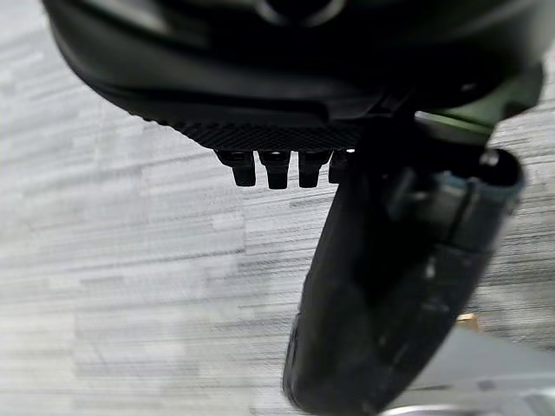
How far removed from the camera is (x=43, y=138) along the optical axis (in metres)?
0.884

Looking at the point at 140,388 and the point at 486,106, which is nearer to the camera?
the point at 486,106

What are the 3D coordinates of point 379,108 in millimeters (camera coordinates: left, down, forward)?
(-17, -21, 52)

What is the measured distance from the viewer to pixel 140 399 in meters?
0.618

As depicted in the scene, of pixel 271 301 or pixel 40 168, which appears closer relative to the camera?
pixel 271 301

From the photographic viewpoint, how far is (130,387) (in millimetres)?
629

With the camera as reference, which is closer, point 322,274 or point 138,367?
point 322,274

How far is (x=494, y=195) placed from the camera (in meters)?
0.038

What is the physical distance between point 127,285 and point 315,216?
1.731 feet

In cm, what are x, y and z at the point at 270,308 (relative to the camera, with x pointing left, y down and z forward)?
(5.2, 21.3, 61.1)

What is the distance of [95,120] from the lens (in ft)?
2.829

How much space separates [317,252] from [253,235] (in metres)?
0.600

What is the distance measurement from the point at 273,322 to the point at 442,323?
603mm

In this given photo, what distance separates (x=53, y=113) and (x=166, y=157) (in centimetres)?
51.4

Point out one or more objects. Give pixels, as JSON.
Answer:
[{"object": "carpet", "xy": [130, 260]}]

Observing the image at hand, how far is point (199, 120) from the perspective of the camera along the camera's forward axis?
6.2 centimetres

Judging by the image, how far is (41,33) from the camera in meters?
1.044

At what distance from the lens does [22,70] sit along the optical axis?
3.292 ft
